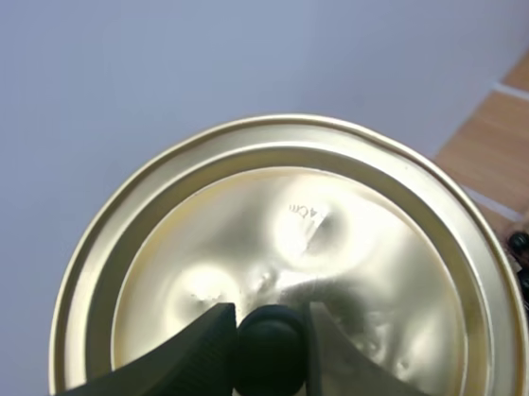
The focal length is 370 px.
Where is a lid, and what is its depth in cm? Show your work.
Position in the image: (290, 210)
Opposite edges: (81, 240), (520, 299)
Size in the image = sqrt((520 - 81)^2 + (299 - 240)^2) = 443 px
Real size ≈ 16.1 cm
Depth = focal length * real size / size in the image = 370 * 16.1 / 443 = 13.4 cm
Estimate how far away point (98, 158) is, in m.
0.233
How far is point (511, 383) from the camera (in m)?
0.121
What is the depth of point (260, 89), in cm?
28.5
